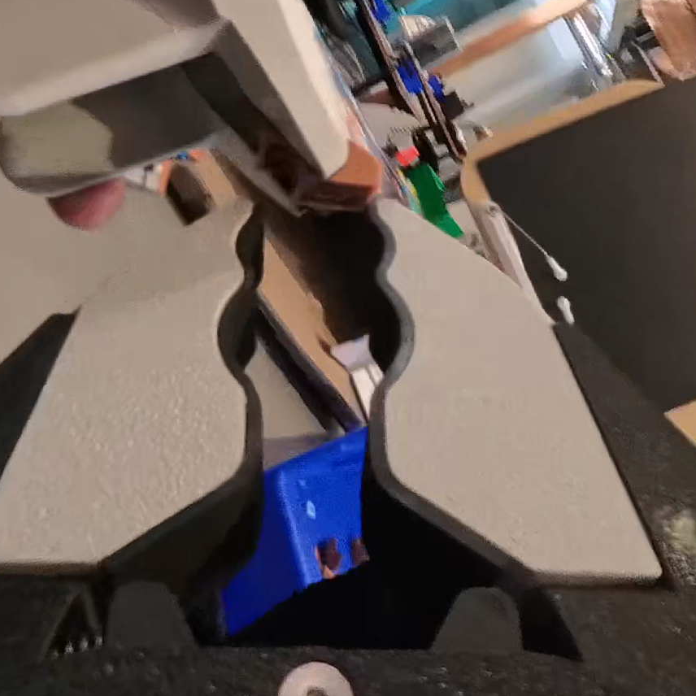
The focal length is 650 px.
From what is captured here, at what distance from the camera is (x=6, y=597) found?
2.48 inches

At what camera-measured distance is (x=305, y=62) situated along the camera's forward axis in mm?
110

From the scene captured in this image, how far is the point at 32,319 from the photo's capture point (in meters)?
0.243

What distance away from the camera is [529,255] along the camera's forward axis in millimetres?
636

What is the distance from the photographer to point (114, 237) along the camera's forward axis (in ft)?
1.017

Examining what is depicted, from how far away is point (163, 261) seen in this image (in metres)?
0.104

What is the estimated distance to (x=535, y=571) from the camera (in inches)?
2.70

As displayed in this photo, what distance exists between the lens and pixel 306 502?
11.84 inches

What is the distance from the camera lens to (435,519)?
7.2cm
